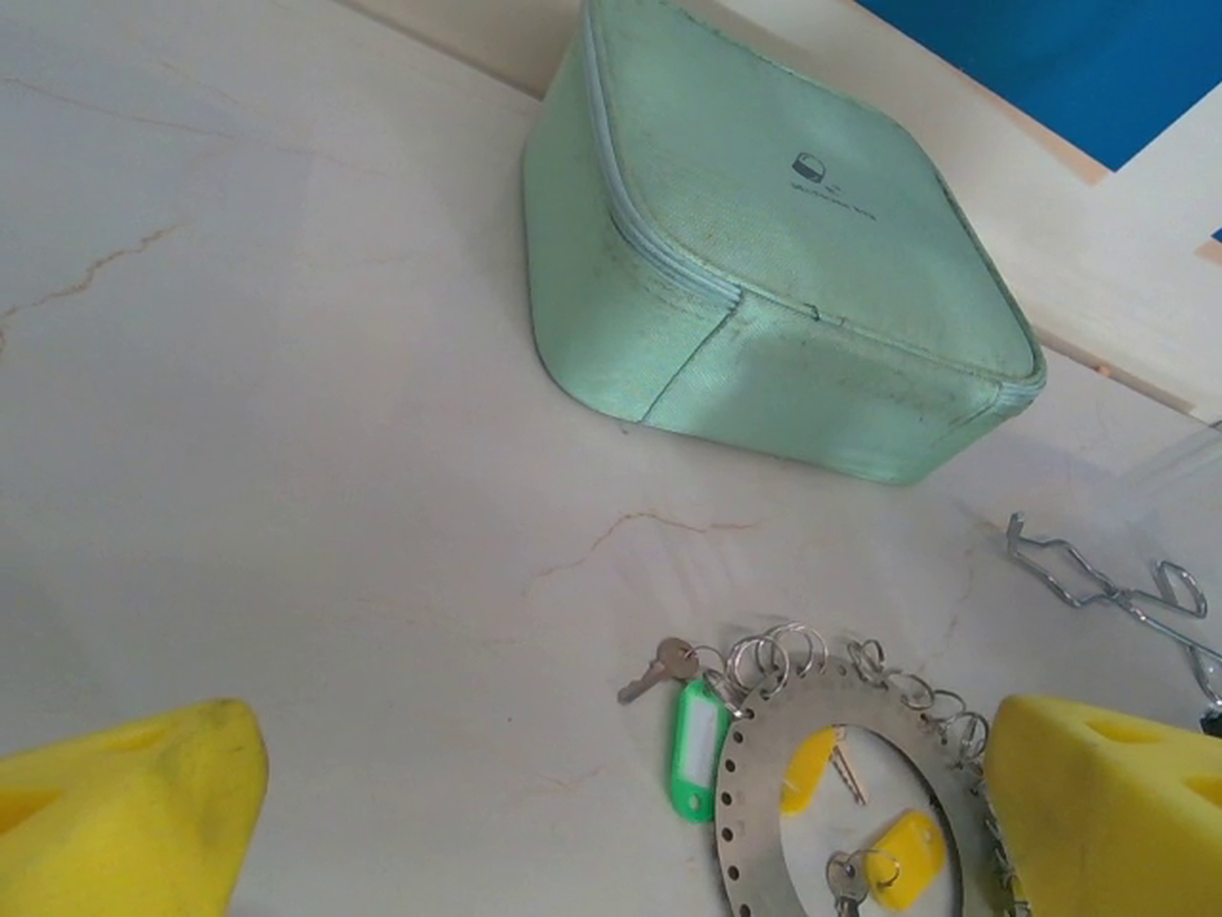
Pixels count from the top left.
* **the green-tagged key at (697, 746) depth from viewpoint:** 26.5 cm.
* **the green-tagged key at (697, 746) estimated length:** 4.6 cm.
